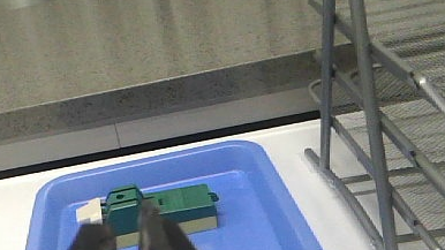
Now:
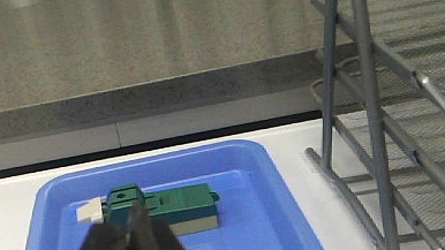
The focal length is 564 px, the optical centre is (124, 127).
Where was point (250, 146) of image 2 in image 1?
[250, 147]
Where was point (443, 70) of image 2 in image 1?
[440, 71]
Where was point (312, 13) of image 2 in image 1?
[311, 13]
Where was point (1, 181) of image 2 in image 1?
[1, 182]
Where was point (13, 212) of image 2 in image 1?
[12, 213]
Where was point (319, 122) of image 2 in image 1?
[318, 123]
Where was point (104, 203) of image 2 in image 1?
[103, 203]
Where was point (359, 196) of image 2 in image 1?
[357, 196]
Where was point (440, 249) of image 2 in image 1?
[439, 249]
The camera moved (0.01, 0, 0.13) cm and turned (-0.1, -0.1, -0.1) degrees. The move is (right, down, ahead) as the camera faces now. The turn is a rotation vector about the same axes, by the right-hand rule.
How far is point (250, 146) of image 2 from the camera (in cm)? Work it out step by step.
In image 1: (250, 147)
Lens distortion: small
Without the rotation = (250, 147) rotated by (0.1, 0.1, 0.1) degrees = (251, 146)
Disparity in x = 251 - 250 = 1 px, too small to triangulate
Depth ~ 63.4 cm
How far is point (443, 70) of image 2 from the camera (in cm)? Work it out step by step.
In image 1: (440, 71)
Lens distortion: small
Without the rotation = (440, 71) rotated by (0.1, 0.1, 0.1) degrees = (441, 71)
Disparity in x = 441 - 443 = -2 px, too small to triangulate
Depth ~ 45.8 cm
